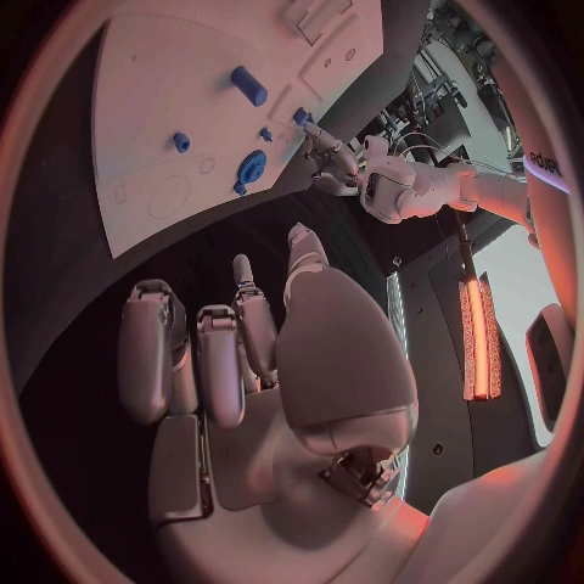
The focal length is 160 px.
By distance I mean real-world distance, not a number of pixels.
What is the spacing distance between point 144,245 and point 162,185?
0.349 ft

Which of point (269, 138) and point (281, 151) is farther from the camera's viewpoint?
point (281, 151)

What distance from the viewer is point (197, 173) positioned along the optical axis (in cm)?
18.6

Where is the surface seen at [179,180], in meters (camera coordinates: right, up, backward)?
(-0.141, 0.116, -0.169)

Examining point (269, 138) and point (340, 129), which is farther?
point (340, 129)

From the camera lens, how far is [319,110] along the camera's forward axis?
247 mm

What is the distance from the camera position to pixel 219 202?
0.293 meters

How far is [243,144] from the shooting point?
20.9 centimetres

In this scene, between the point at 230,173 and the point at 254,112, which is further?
the point at 230,173

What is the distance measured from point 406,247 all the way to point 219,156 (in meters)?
3.520

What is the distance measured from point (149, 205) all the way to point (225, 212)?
0.225 m

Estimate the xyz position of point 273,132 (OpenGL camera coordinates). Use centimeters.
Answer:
(-2.4, 21.9, -23.0)

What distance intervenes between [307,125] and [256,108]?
0.122 m

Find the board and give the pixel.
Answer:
(158, 110)

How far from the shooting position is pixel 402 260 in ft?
9.345

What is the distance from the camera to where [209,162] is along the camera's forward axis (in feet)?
0.617

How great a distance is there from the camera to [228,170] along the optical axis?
0.235 meters

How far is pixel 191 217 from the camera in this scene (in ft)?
0.891
